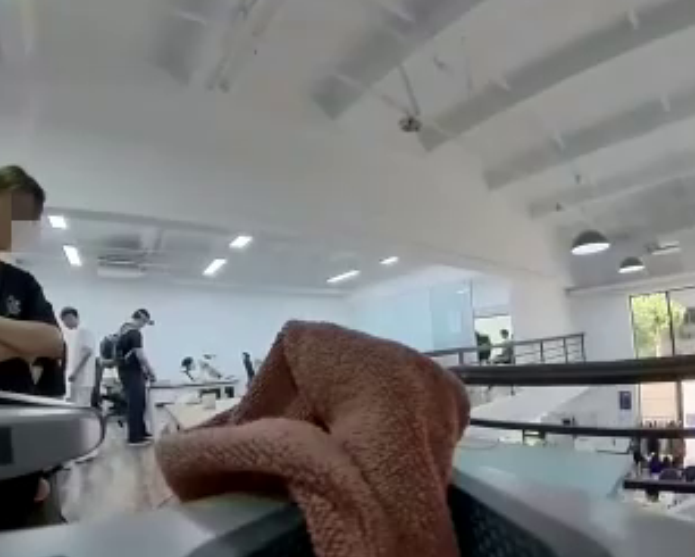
pixel [396, 57] distance from pixel [539, 69] (m): 1.58
pixel [303, 469] distance from pixel [630, 55] (m): 4.22
pixel [350, 196] distance from pixel [332, 312] (m): 3.45
z offset pixel [332, 312] from pixel [203, 55] (m): 4.08
pixel [630, 55] observed depth (m): 2.38
camera-to-pixel [303, 469] distance (m): 0.08
